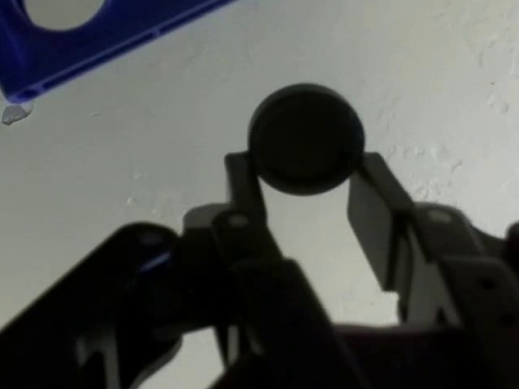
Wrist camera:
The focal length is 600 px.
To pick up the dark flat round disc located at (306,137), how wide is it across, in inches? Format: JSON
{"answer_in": 1.3}

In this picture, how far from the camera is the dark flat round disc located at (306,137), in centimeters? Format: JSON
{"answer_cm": 16.9}

